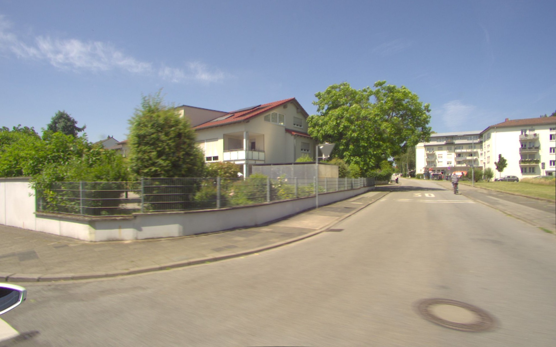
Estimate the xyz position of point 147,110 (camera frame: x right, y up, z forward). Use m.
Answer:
(-3.53, 1.79, 7.68)

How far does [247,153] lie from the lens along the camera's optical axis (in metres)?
26.3

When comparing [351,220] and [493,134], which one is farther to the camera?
[493,134]

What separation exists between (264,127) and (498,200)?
64.2ft

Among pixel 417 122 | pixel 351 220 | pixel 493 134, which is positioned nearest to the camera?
pixel 351 220

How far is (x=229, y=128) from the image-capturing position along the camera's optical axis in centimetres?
2753

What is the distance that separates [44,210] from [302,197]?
30.5 feet

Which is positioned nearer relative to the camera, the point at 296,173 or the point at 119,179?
the point at 119,179

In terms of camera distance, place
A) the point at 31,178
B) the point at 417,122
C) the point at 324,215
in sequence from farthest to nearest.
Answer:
the point at 417,122 > the point at 324,215 > the point at 31,178

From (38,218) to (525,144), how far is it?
86.2 metres

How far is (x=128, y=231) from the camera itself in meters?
6.98

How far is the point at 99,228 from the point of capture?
6.90 meters

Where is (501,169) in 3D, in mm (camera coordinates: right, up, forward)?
(49940, 1925, 63546)

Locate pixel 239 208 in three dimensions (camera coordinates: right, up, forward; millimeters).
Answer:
(-1180, -849, 8521)

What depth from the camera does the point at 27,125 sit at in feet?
199

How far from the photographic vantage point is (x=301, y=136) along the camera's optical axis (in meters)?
31.5

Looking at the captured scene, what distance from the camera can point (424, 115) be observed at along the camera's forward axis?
1170 inches

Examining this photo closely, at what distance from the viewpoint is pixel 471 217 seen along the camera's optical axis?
10.8 meters

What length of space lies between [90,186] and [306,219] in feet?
23.1

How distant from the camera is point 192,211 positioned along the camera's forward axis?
7466 millimetres

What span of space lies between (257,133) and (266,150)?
201 centimetres

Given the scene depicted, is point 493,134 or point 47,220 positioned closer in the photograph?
point 47,220

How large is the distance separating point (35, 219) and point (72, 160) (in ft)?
6.80
